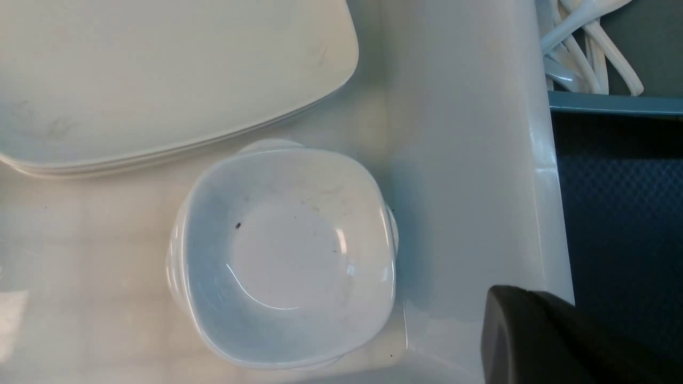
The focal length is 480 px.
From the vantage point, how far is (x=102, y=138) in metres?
0.282

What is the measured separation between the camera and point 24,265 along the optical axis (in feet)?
0.988

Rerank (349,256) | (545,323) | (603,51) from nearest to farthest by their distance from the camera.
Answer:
1. (545,323)
2. (349,256)
3. (603,51)

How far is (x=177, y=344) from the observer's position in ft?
1.060

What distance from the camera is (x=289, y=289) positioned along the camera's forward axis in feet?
0.981

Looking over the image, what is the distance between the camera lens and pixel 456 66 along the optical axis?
317 mm

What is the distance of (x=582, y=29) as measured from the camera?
17.99 inches

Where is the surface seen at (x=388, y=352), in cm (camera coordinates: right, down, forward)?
(3.4, 11.9, 37.1)

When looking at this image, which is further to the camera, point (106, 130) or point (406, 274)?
point (406, 274)

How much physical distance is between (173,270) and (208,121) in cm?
9.6

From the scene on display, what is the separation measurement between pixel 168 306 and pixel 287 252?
0.306 feet

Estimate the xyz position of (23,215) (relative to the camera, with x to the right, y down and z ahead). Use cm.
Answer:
(-20.1, 1.1, 30.5)

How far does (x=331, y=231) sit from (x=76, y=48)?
0.621 ft

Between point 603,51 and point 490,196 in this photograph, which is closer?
point 490,196

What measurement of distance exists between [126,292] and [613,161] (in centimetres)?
45.0

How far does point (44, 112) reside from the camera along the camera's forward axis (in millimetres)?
276

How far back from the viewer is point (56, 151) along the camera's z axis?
0.269 metres

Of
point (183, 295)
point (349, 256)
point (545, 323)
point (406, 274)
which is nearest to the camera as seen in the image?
point (545, 323)

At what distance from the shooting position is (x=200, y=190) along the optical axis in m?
0.272

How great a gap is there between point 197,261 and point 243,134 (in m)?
0.094

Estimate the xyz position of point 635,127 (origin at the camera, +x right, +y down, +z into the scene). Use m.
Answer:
(0.297, -0.072, 0.494)

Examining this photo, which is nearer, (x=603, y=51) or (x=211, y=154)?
(x=211, y=154)

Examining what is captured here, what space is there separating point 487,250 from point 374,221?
7.1cm
